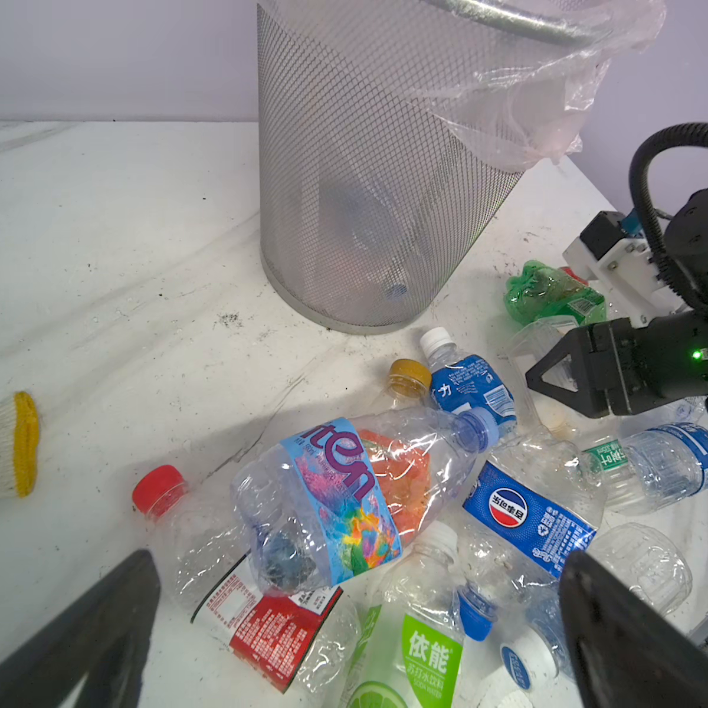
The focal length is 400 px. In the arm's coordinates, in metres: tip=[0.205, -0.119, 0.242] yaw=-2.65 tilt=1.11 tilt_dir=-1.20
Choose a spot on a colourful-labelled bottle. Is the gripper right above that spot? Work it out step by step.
Colourful-labelled bottle: pixel (333, 490)
Where the gripper would land: (285, 624)
Error right in the image ≈ 0.019 m
Error up in the image ≈ 0.063 m
Image right, in the arm's axes = (cos(yaw), sin(yaw)) = (cos(-2.65), sin(-2.65)) = (-0.882, -0.472)
Image up, in the arm's axes = (-sin(yaw), cos(yaw)) = (0.472, -0.882)
Move = error right · image right + error up · image up = 0.019 · (-0.882, -0.472) + 0.063 · (0.472, -0.882) = (0.013, -0.065) m
Target = tip + move = (0.205, -0.119) + (0.013, -0.065) = (0.218, -0.184) m
Distance to move = √(0.013² + (-0.065)²) = 0.066 m
Lined up (within 0.02 m)? 0.066 ≥ 0.02, so no
